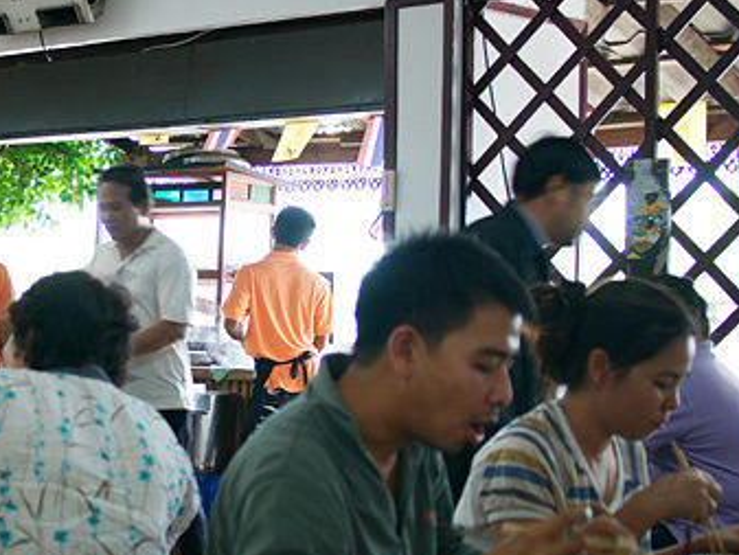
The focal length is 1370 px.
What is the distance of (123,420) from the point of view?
80.6 inches

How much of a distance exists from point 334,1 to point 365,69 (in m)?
0.68

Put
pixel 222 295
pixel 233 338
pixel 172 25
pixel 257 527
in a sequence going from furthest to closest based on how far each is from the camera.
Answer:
pixel 222 295
pixel 233 338
pixel 172 25
pixel 257 527

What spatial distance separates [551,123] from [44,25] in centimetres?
250

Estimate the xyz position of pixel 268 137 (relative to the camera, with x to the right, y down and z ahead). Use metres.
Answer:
(-0.69, -0.94, 9.36)

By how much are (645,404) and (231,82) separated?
183 inches

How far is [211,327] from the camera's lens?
8.15 metres

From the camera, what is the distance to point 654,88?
15.9 feet

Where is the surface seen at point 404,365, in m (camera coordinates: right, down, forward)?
(0.04, 0.11, 1.64)

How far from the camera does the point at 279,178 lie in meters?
9.24

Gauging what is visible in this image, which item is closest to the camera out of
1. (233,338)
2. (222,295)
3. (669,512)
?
(669,512)

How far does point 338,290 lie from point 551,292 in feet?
21.5

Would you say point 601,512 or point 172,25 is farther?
point 172,25

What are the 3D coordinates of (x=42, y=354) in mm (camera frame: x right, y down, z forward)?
(-514, 119, 2114)

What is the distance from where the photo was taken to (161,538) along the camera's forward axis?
6.74ft

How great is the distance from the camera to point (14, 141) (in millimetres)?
7482

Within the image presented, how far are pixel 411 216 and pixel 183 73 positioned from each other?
6.59 ft

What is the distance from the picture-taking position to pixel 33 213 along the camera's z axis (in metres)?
8.88

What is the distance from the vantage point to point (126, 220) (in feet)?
15.5

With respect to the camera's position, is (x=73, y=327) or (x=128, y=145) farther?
(x=128, y=145)

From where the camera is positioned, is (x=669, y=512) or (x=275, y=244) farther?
(x=275, y=244)

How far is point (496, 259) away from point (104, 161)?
7.60 meters

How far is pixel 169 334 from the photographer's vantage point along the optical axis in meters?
4.66
